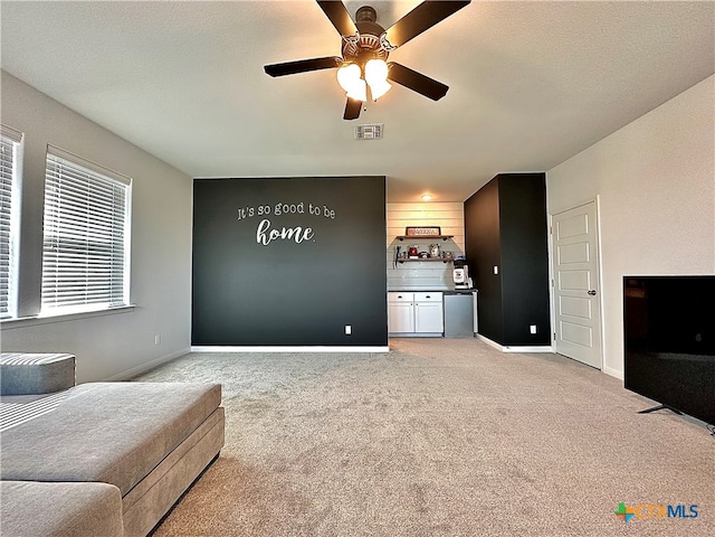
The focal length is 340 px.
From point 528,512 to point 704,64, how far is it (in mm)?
3277

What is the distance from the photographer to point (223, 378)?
12.5 feet

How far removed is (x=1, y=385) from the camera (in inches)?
77.0

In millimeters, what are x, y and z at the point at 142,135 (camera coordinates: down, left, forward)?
(-1446, 2348, 3738)

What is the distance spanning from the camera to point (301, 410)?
288cm

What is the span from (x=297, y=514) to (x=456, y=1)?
2466mm

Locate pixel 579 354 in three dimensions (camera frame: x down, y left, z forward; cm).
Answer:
(111, -288, 445)

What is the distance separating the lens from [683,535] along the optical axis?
4.82 feet

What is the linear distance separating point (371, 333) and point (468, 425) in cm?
271

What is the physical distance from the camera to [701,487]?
5.87 ft

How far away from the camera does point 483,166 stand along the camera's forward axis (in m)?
4.85

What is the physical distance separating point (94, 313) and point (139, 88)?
2152mm

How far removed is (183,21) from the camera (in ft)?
6.79

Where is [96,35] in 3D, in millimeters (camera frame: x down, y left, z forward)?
(-1476, 1653, 2170)

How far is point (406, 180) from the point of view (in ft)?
18.2

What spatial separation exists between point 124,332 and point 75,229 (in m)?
1.23

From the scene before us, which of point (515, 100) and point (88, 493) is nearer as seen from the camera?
point (88, 493)

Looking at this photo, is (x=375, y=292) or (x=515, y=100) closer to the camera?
(x=515, y=100)

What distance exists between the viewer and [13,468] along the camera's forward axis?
1186 mm

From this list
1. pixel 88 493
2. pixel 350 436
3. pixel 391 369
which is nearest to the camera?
pixel 88 493

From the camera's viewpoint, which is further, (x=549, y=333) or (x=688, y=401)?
(x=549, y=333)

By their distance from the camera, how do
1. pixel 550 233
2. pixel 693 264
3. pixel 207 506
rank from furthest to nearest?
1. pixel 550 233
2. pixel 693 264
3. pixel 207 506

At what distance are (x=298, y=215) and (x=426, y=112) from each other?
106 inches
